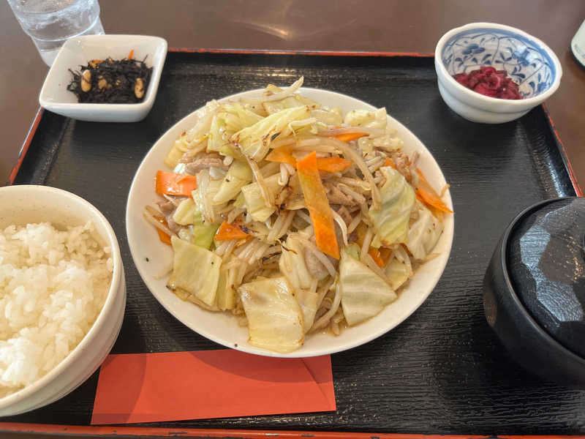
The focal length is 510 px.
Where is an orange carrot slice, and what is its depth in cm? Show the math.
Position in the image: (318, 205)
Opposite edges: (305, 157), (333, 257)
Apparent size = √((333 − 305)² + (257 − 157)²) = 104 px
Actual size ≈ 6.5 cm
Distance = focal length × actual size / apparent size = 510 × 6.5 / 104 = 31.9 cm
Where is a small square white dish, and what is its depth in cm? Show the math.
Position in the image: (102, 51)
Opposite edges: (39, 98), (166, 54)
Apparent size = √((166 − 39)² + (98 − 54)²) = 134 px
Actual size ≈ 11.8 cm
Distance = focal length × actual size / apparent size = 510 × 11.8 / 134 = 44.9 cm
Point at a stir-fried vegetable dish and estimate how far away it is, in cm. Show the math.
Position in the image: (293, 216)
Opposite edges: (146, 207), (442, 229)
Apparent size = √((442 − 146)² + (229 − 207)²) = 297 px
Actual size ≈ 19.5 cm
Distance = focal length × actual size / apparent size = 510 × 19.5 / 297 = 33.5 cm
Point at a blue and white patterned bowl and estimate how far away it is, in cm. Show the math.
Position in the image: (497, 56)
Opposite edges: (436, 64), (560, 77)
Apparent size = √((560 − 436)² + (77 − 64)²) = 125 px
Actual size ≈ 10.9 cm
Distance = focal length × actual size / apparent size = 510 × 10.9 / 125 = 44.5 cm
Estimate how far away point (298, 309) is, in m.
0.314
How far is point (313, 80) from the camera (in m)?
0.480
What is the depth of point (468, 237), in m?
0.389
